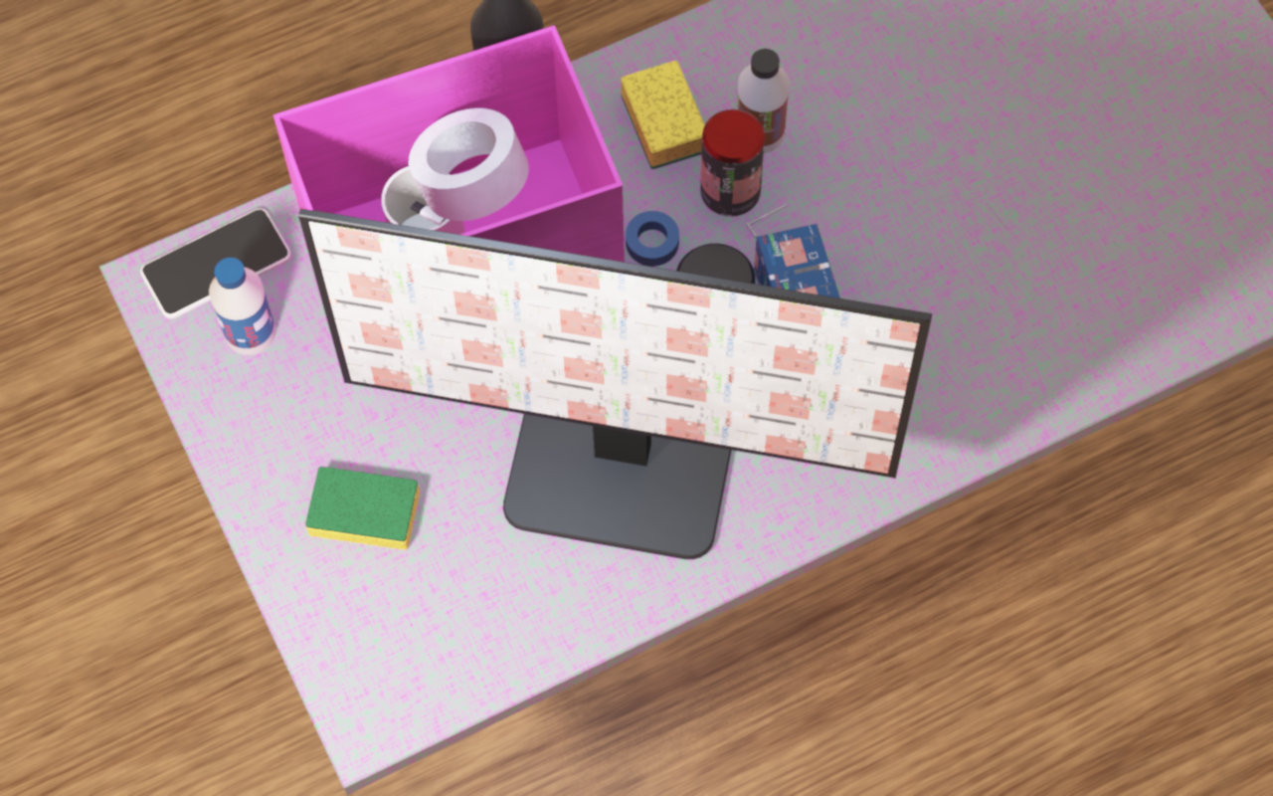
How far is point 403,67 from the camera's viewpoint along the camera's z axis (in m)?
3.688

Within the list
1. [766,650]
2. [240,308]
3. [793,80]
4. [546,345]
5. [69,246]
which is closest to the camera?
[546,345]

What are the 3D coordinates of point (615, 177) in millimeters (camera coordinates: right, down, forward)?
(-21, -218, 2426)

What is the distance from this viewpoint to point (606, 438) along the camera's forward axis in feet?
8.130

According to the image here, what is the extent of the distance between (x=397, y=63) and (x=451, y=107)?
116.2cm

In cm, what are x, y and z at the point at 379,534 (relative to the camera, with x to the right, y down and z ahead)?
(-26.0, 13.8, 247.4)

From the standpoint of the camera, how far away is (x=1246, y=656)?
328.6 cm

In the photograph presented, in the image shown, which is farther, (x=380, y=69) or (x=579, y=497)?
(x=380, y=69)

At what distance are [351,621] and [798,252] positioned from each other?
1.963 feet

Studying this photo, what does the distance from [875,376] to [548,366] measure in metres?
0.321

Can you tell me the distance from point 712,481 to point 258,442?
0.475 meters

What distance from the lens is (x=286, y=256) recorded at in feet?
8.637

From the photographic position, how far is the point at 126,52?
370.3 centimetres

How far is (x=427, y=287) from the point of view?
2.220 m

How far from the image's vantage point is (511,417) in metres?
2.559

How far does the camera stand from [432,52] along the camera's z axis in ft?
12.135

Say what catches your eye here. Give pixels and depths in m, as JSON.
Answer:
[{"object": "bottle", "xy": [765, 95], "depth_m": 2.591}, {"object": "sponge", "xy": [362, 507], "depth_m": 2.486}]

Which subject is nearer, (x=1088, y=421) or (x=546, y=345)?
(x=546, y=345)
